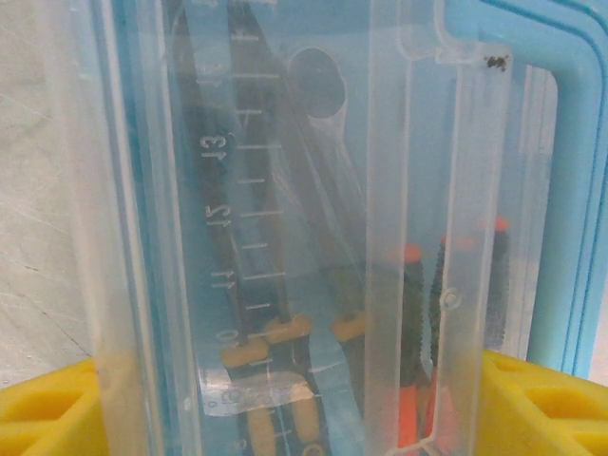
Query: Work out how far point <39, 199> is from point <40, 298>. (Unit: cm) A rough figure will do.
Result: 4
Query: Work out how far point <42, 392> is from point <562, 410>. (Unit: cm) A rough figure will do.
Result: 10
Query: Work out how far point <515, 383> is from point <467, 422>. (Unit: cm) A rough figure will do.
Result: 2
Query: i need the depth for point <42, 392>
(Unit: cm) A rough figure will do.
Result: 7
